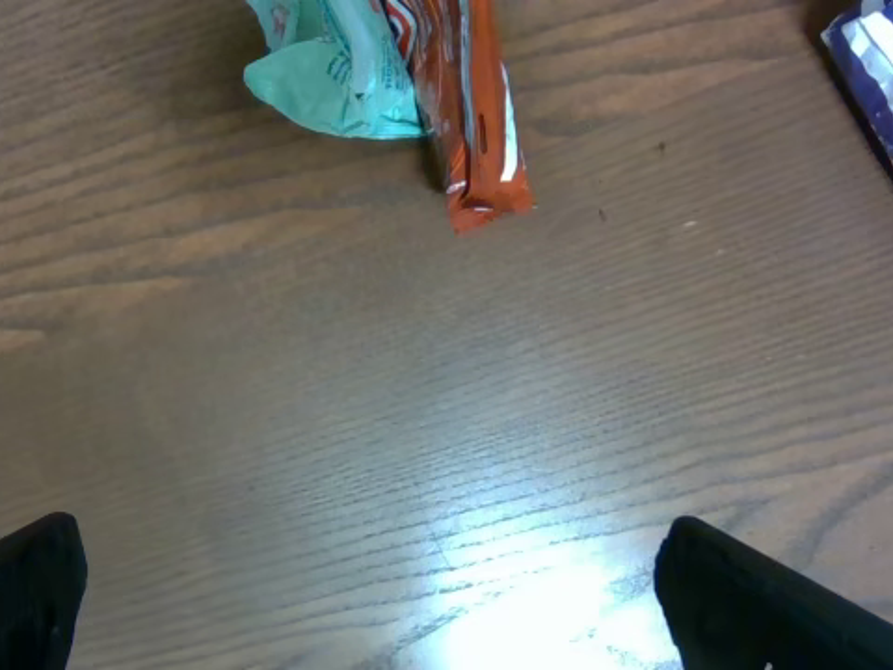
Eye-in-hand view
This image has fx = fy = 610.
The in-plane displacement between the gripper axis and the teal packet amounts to 1.2 cm to the left and 6.0 cm up.
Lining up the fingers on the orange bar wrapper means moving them 4.1 cm to the right and 3.9 cm up.
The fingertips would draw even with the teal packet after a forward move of 17.3 cm.
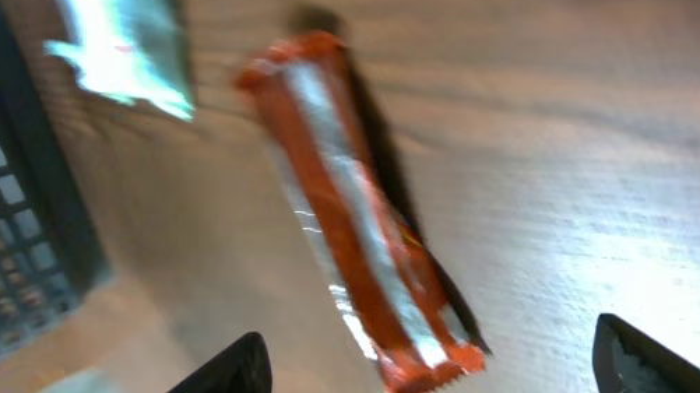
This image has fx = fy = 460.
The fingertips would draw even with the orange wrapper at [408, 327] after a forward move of 9.0 cm.
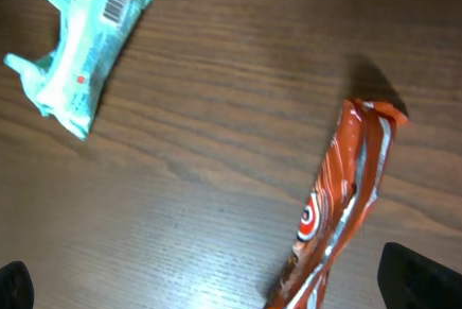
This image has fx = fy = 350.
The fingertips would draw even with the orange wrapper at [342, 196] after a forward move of 10.3 cm.
